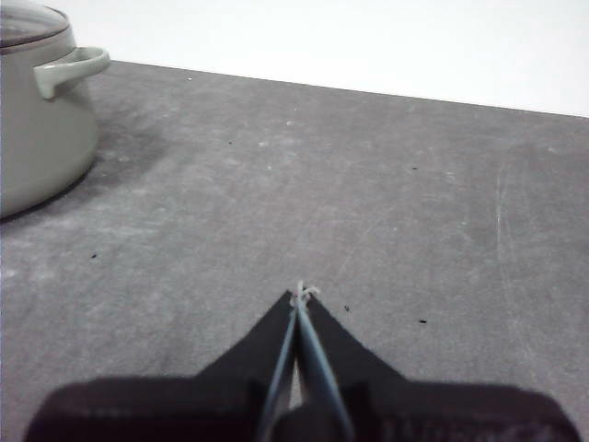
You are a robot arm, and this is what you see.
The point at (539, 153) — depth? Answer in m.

0.546m, roughly.

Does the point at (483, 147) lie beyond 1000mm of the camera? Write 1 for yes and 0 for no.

0

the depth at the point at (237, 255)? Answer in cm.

Roughly 33.2cm.

